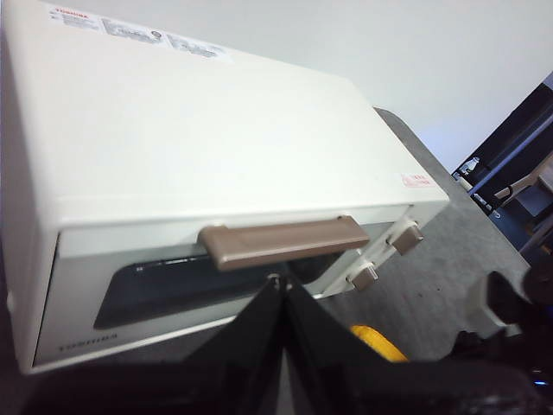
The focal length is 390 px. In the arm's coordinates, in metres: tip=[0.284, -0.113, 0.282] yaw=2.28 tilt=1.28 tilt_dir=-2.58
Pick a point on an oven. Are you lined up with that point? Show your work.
Oven: at (217, 147)
Going straight down, the gripper lands at: (214, 394)
Gap right in the picture ~ -0.025 m
Gap up in the picture ~ 0.161 m
Picture right, in the arm's axes = (cos(yaw), sin(yaw)) = (cos(2.28), sin(2.28)) = (-0.651, 0.759)
Picture up, in the arm's axes = (-sin(yaw), cos(yaw)) = (-0.759, -0.651)
Move = gap right * picture right + gap up * picture up = -0.025 * (-0.651, 0.759) + 0.161 * (-0.759, -0.651) = (-0.106, -0.124) m
Target = tip + move = (0.284, -0.113) + (-0.106, -0.124) = (0.178, -0.237) m
Distance to move = sqrt((-0.106)**2 + (-0.124)**2) = 0.163 m
Lined up (within 0.02 m)? 0.163 >= 0.02, so no
